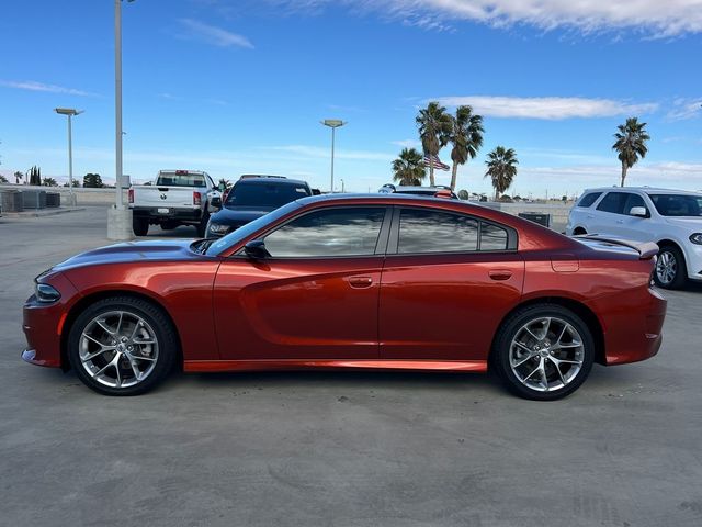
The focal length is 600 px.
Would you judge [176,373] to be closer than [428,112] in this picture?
Yes

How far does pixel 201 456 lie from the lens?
3590 mm

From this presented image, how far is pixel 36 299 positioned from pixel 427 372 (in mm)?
3091

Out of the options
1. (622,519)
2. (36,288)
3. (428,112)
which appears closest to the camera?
(622,519)

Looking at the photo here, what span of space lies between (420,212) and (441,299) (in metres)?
0.72

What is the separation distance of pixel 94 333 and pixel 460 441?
9.04 ft

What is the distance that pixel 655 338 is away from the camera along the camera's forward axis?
470 cm

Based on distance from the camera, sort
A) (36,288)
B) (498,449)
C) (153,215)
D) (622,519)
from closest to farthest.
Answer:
(622,519) < (498,449) < (36,288) < (153,215)

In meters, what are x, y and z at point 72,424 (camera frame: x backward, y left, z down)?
(-4.00, 1.86, 1.07)

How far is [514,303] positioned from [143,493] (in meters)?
2.84

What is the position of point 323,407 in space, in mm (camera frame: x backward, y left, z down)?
(-4379, 205, 1055)

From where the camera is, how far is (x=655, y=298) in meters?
4.67

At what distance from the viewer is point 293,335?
4.44 meters

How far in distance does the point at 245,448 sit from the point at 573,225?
1070cm

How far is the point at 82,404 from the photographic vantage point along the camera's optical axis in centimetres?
436

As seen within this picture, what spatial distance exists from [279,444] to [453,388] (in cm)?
173

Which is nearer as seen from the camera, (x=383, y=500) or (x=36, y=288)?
(x=383, y=500)

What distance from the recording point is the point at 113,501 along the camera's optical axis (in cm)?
307

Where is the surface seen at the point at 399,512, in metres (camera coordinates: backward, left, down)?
(-3.02, -0.25, 1.25)

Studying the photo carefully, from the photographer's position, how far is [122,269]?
439 cm

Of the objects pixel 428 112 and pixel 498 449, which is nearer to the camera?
pixel 498 449

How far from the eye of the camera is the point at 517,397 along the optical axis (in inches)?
185

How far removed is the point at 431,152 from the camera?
52031mm
